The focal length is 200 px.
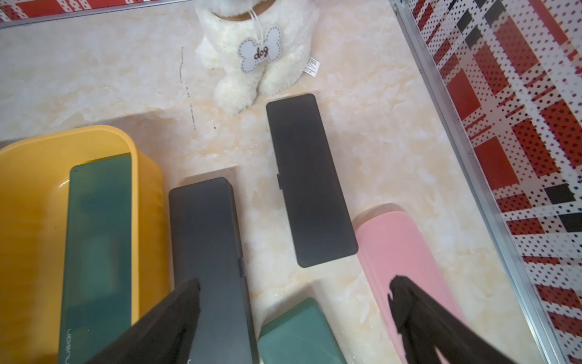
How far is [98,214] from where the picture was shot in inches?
8.96

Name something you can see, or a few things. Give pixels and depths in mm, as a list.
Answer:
- plush dog (227, 79): 270 mm
- bone-shaped tag (260, 53): 223 mm

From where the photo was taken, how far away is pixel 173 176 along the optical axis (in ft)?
0.886

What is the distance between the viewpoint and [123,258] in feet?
0.706

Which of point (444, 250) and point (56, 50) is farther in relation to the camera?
point (56, 50)

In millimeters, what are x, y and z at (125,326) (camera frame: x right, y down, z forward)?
(-161, 132, 195)

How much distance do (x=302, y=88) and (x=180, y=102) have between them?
0.603 ft

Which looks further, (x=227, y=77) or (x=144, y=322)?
(x=227, y=77)

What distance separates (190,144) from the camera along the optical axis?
0.931 feet

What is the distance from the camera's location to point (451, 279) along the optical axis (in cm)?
23.5

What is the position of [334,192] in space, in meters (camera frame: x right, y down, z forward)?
(0.049, 0.014, 0.237)

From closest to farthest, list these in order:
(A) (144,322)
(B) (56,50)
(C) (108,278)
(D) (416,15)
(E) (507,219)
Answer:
(A) (144,322), (C) (108,278), (E) (507,219), (B) (56,50), (D) (416,15)

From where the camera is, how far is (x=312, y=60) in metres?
0.319

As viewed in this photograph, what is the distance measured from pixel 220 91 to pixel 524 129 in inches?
15.66

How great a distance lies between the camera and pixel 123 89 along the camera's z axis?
0.309 meters

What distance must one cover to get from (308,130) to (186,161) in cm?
16.9

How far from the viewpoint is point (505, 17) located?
26.2cm

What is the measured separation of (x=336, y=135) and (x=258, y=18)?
0.158 m
